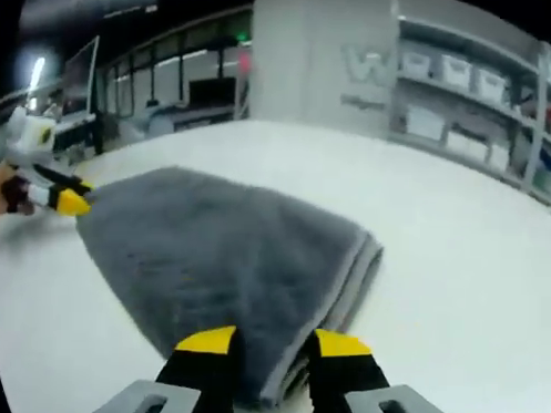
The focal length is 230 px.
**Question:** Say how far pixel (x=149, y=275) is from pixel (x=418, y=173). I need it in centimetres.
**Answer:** about 60.2 cm

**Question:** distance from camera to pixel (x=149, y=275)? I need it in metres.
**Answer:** about 0.148 m

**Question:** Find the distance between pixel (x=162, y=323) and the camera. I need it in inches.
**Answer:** about 4.6 in

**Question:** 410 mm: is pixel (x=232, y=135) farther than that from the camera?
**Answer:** yes

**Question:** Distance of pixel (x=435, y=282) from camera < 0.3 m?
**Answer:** yes

